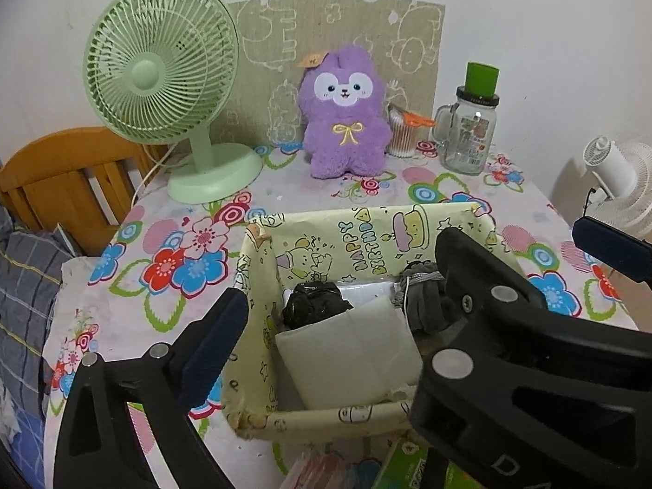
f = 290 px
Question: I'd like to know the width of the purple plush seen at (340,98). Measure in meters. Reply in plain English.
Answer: For the purple plush seen at (340,98), the width is 0.118 meters.

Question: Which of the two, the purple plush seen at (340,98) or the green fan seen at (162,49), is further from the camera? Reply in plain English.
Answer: In terms of distance to the camera, between the purple plush seen at (340,98) and the green fan seen at (162,49) the larger belongs to the purple plush.

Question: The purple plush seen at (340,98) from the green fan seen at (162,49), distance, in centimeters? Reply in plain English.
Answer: Between the purple plush seen at (340,98) and the green fan seen at (162,49), the distance is 26.2 centimeters.

